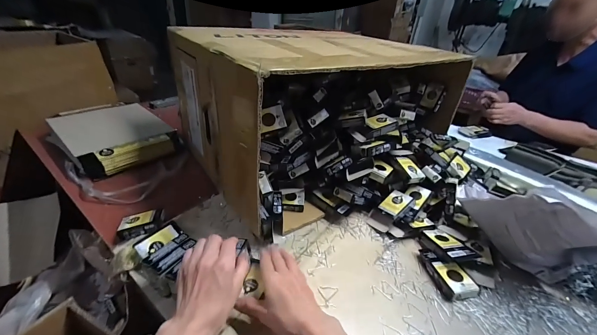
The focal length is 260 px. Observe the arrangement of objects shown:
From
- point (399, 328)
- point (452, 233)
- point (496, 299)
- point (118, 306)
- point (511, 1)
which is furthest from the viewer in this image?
point (511, 1)

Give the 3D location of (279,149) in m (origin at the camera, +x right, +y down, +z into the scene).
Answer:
(-0.038, -0.035, 0.510)

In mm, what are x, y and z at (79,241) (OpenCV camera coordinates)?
(-571, 193, 685)

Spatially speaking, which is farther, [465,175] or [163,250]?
[465,175]

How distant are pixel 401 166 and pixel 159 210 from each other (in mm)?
509

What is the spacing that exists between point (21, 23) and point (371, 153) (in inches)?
106.71

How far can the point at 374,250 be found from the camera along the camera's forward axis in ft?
1.672

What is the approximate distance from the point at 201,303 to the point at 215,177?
341 millimetres

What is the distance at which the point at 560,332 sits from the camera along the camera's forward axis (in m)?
0.400

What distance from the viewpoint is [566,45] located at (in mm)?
937

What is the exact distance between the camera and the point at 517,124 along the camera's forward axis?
1.004 metres

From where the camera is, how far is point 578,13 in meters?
0.856

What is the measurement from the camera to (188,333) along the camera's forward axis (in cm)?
28.0

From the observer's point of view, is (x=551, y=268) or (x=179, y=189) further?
(x=179, y=189)

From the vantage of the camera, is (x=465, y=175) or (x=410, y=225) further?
(x=465, y=175)

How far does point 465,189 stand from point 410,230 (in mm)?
169

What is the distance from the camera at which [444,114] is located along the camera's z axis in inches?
28.57

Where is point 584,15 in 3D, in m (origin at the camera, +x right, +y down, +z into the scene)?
(0.924, -0.493, 0.848)

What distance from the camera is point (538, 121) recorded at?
3.069 ft

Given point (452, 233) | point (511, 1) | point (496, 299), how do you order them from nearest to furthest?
point (496, 299)
point (452, 233)
point (511, 1)

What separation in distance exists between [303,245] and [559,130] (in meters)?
1.052

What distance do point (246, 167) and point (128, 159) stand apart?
40.1 cm

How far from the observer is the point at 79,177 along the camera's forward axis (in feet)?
2.097
